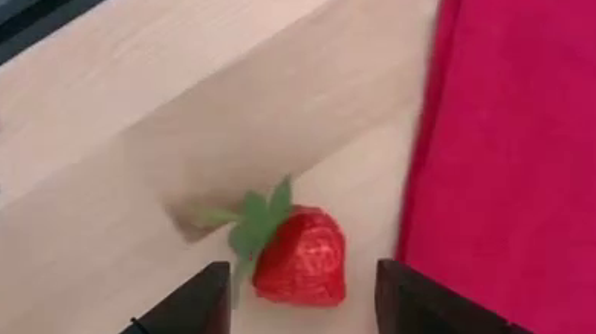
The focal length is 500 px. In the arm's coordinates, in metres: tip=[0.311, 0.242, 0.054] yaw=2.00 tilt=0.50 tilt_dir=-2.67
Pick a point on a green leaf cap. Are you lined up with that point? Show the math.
Green leaf cap: pixel (251, 229)
Spot straight below the gripper: (294, 277)
Offset right in the image ≈ -0.013 m
Offset up in the image ≈ 0.015 m
Image right, in the arm's axes = (cos(yaw), sin(yaw)) = (cos(2.00), sin(2.00)) = (-0.416, 0.909)
Image up, in the arm's axes = (-sin(yaw), cos(yaw)) = (-0.909, -0.416)
Move = offset right × image right + offset up × image up = -0.013 × (-0.416, 0.909) + 0.015 × (-0.909, -0.416) = (-0.008, -0.018) m
Target = tip + move = (0.311, 0.242) + (-0.008, -0.018) = (0.303, 0.224) m
Length of the move = √((-0.008)² + (-0.018)²) = 0.01970 m
Lined up (within 0.02 m)? 0.01970 < 0.02, so yes
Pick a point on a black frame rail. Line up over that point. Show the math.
Black frame rail: pixel (54, 8)
Spot straight below the gripper: (294, 277)
Offset right in the image ≈ -0.084 m
Offset up in the image ≈ 0.093 m
Image right, in the arm's axes = (cos(yaw), sin(yaw)) = (cos(2.00), sin(2.00)) = (-0.416, 0.909)
Image up, in the arm's axes = (-sin(yaw), cos(yaw)) = (-0.909, -0.416)
Move = offset right × image right + offset up × image up = -0.084 × (-0.416, 0.909) + 0.093 × (-0.909, -0.416) = (-0.050, -0.115) m
Target = tip + move = (0.311, 0.242) + (-0.050, -0.115) = (0.261, 0.127) m
Length of the move = √((-0.050)² + (-0.115)²) = 0.125 m
Lined up to begin with (within 0.02 m)? 0.125 ≥ 0.02, so no
